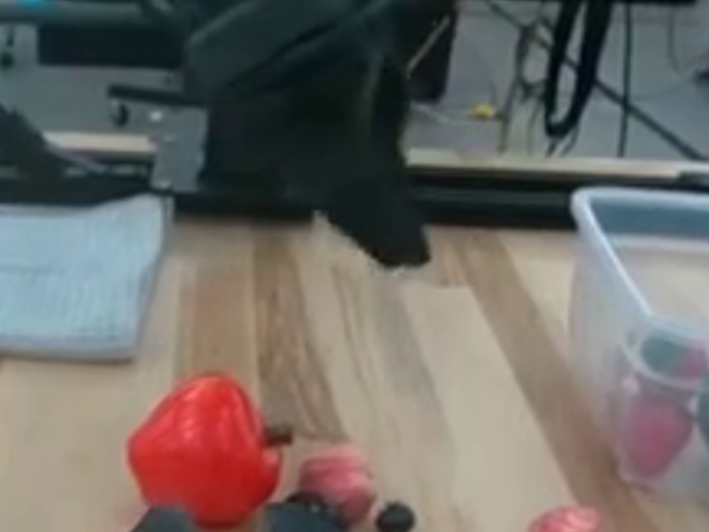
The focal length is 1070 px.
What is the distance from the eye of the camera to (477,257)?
715 millimetres

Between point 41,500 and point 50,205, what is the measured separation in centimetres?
33.8

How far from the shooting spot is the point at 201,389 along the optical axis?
411 mm

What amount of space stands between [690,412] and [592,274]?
0.093 metres

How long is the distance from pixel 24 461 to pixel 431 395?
0.204 meters

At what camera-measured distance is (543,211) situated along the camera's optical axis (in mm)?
778

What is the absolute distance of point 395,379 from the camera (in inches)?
21.65

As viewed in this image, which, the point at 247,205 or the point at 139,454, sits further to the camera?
the point at 247,205

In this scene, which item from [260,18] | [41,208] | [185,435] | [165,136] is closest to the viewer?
[260,18]

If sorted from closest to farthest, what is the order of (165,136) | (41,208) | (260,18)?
(260,18) < (41,208) < (165,136)

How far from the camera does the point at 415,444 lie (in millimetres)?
492

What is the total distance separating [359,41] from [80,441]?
8.34 inches

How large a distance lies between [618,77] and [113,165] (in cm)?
428.1

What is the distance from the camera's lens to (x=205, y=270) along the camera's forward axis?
2.113 ft

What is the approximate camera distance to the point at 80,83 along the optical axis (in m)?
1.080

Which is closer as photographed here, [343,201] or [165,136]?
[343,201]

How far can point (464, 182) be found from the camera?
80.8cm

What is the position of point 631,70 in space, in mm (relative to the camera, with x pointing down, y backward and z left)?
(-825, -5019, -1145)

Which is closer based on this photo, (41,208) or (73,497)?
(73,497)

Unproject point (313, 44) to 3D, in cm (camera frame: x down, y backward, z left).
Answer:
(-7.2, -36.3, 1.5)

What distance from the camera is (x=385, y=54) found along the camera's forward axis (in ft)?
1.242

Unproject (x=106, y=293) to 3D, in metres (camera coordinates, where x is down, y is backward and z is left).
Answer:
(0.015, -0.571, 0.136)

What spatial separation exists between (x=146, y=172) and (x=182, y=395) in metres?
0.345
